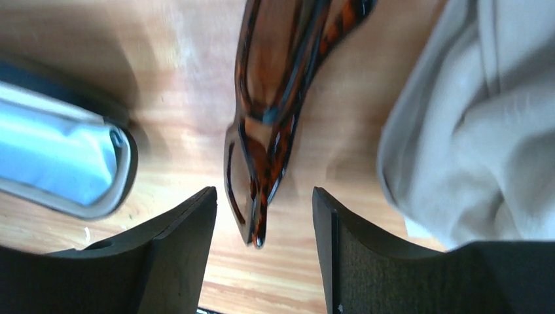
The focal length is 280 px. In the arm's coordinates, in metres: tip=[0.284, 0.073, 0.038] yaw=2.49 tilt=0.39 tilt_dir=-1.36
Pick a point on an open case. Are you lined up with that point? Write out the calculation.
Open case: at (120, 170)
Going straight down, the gripper lands at: (263, 192)
Error right in the image ~ -0.090 m
Error up in the image ~ -0.003 m
Image right, in the arm's axes = (cos(yaw), sin(yaw)) = (cos(2.49), sin(2.49)) = (-0.795, 0.606)
Image up, in the arm's axes = (-sin(yaw), cos(yaw)) = (-0.606, -0.795)
Move = error right * image right + error up * image up = -0.090 * (-0.795, 0.606) + (-0.003) * (-0.606, -0.795) = (0.073, -0.052) m
Target = tip + move = (0.284, 0.073) + (0.073, -0.052) = (0.357, 0.021) m
Distance to move = sqrt(0.073**2 + (-0.052)**2) = 0.090 m
Lined up (within 0.02 m)? 0.090 >= 0.02, so no
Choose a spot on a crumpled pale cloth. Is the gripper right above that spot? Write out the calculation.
Crumpled pale cloth: at (471, 131)
Going straight down, the gripper lands at: (263, 192)
Error right in the image ~ 0.080 m
Error up in the image ~ 0.052 m
Image right, in the arm's axes = (cos(yaw), sin(yaw)) = (cos(2.49), sin(2.49)) = (-0.795, 0.606)
Image up, in the arm's axes = (-sin(yaw), cos(yaw)) = (-0.606, -0.795)
Move = error right * image right + error up * image up = 0.080 * (-0.795, 0.606) + 0.052 * (-0.606, -0.795) = (-0.095, 0.007) m
Target = tip + move = (0.284, 0.073) + (-0.095, 0.007) = (0.189, 0.080) m
Distance to move = sqrt((-0.095)**2 + 0.007**2) = 0.095 m
Lined up (within 0.02 m)? 0.095 >= 0.02, so no
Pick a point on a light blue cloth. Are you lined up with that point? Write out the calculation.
Light blue cloth: at (52, 150)
Going straight down, the gripper lands at: (263, 192)
Error right in the image ~ -0.141 m
Error up in the image ~ 0.000 m
Image right, in the arm's axes = (cos(yaw), sin(yaw)) = (cos(2.49), sin(2.49)) = (-0.795, 0.606)
Image up, in the arm's axes = (-sin(yaw), cos(yaw)) = (-0.606, -0.795)
Move = error right * image right + error up * image up = -0.141 * (-0.795, 0.606) + 0.000 * (-0.606, -0.795) = (0.112, -0.085) m
Target = tip + move = (0.284, 0.073) + (0.112, -0.085) = (0.396, -0.012) m
Distance to move = sqrt(0.112**2 + (-0.085)**2) = 0.141 m
Lined up (within 0.02 m)? 0.141 >= 0.02, so no
